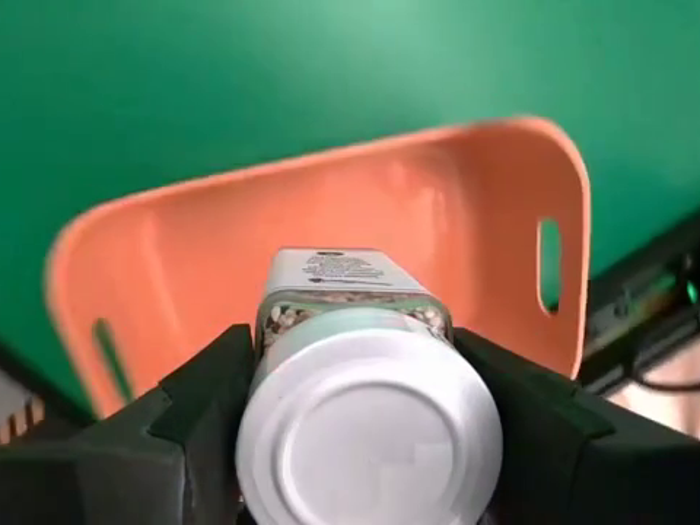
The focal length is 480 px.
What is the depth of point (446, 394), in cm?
7.3
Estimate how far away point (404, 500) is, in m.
0.076
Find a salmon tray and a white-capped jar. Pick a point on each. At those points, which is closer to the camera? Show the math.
Salmon tray: pixel (331, 219), depth ≈ 25.0 cm
White-capped jar: pixel (368, 423), depth ≈ 7.4 cm
Depths: 7.4 < 25.0
Closer: white-capped jar
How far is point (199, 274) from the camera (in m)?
0.256
